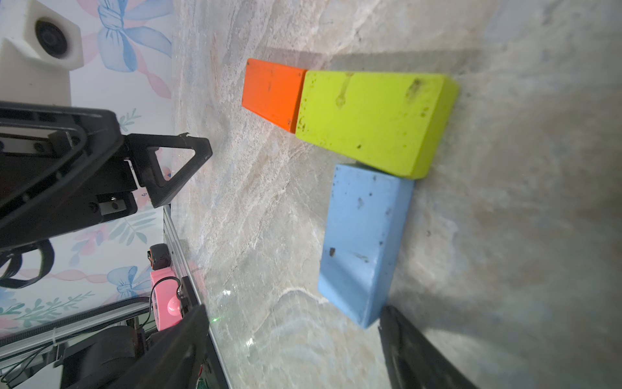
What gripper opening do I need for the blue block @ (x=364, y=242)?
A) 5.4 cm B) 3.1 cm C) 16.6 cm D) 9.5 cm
B
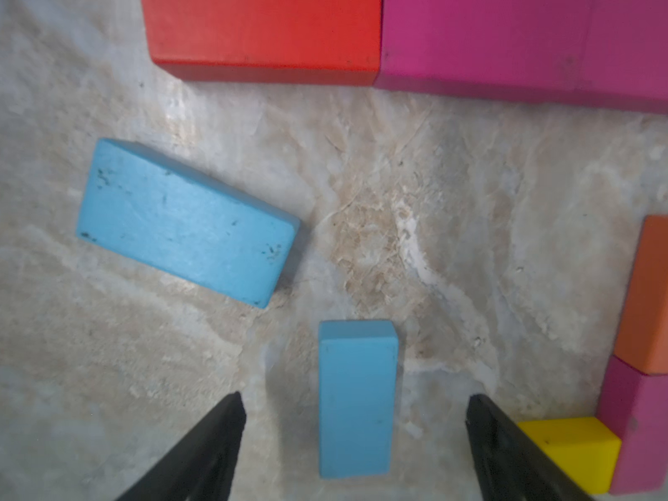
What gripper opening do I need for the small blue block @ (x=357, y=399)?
2.9 cm
